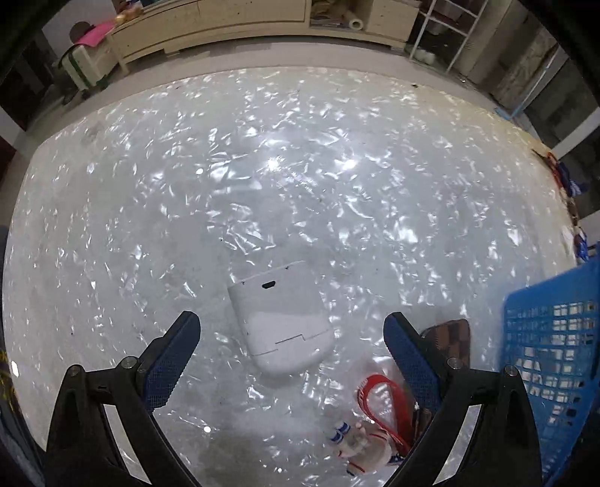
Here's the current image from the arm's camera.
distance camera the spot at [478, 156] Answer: 196mm
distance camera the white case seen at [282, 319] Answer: 122mm
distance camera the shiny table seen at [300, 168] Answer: 178mm
